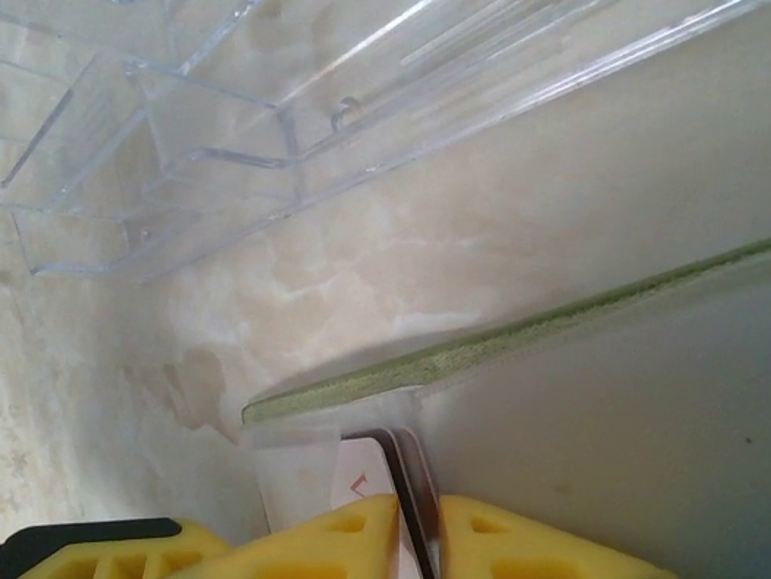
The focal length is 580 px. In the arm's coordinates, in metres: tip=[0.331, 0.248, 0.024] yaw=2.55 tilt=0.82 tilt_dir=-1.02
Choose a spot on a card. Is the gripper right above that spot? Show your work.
Card: pixel (370, 466)
Spot straight below the gripper: (461, 502)
Gap right in the image ~ -0.016 m
Gap up in the image ~ 0.004 m
Image right, in the arm's axes = (cos(yaw), sin(yaw)) = (cos(2.55), sin(2.55)) = (-0.830, 0.558)
Image up, in the arm's axes = (-sin(yaw), cos(yaw)) = (-0.558, -0.830)
Move = gap right * image right + gap up * image up = -0.016 * (-0.830, 0.558) + 0.004 * (-0.558, -0.830) = (0.011, -0.012) m
New position = tip + move = (0.331, 0.248) + (0.011, -0.012) = (0.342, 0.236) m
Distance to move = sqrt(0.011**2 + (-0.012)**2) = 0.016 m
Lined up (within 0.02 m)? 0.016 < 0.02, so yes
